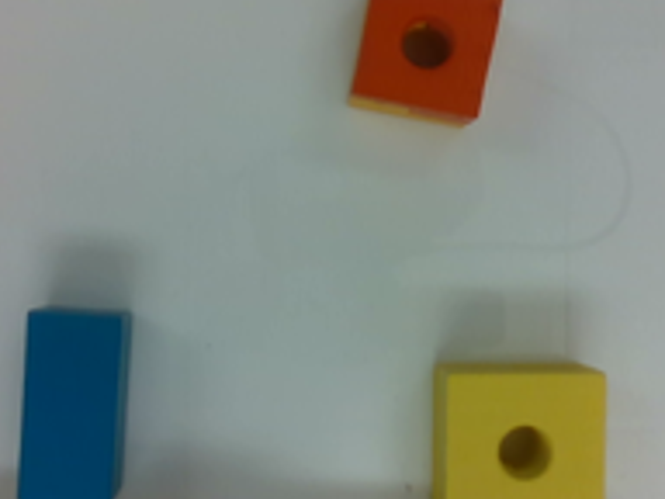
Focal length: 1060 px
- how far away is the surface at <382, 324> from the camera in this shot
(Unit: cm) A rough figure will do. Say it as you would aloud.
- thirty-six centimetres
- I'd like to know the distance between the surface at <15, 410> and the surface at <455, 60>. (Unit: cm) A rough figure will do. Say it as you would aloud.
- eighteen centimetres
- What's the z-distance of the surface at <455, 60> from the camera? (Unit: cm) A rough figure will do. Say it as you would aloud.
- thirty-three centimetres
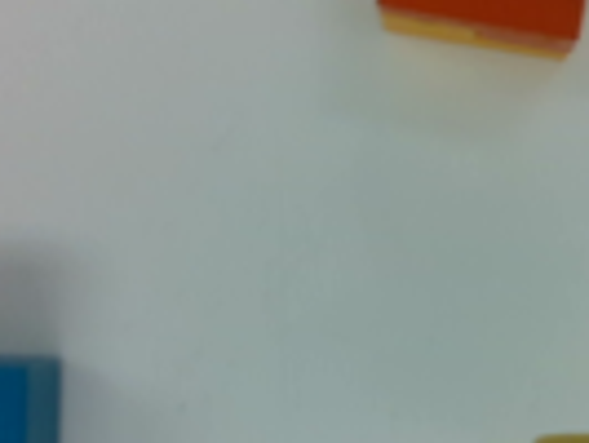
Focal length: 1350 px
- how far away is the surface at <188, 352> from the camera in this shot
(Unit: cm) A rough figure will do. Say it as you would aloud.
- thirty centimetres
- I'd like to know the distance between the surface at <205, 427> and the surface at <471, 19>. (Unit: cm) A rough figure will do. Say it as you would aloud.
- eleven centimetres
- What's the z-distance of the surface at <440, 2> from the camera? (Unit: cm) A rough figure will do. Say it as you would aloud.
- twenty-seven centimetres
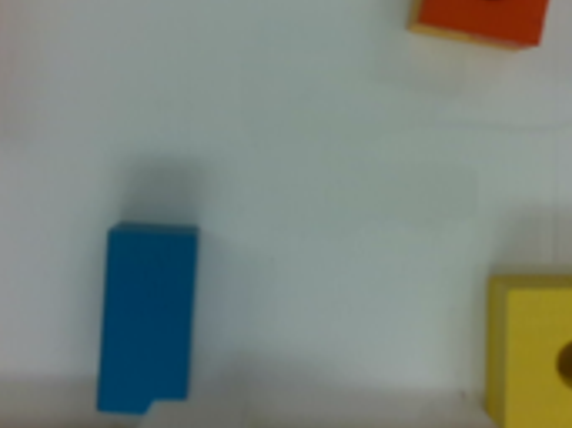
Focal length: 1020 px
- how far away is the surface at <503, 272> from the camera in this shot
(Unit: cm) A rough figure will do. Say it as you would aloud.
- thirty-six centimetres
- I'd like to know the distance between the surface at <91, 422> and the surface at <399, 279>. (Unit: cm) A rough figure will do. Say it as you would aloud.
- twelve centimetres
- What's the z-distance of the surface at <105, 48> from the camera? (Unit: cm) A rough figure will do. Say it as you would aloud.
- thirty-six centimetres
